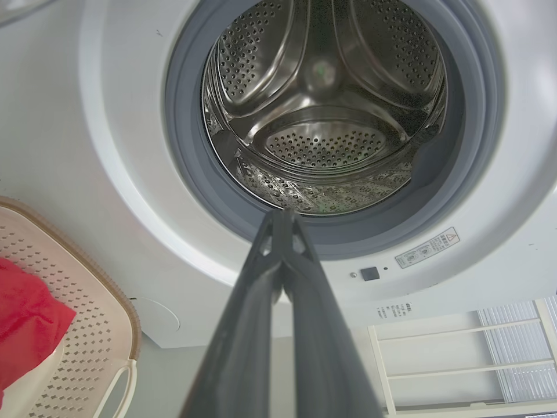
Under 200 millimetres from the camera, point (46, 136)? No
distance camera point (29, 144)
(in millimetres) 347
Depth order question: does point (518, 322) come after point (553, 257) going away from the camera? Yes
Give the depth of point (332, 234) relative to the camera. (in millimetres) 412
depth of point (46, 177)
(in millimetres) 374
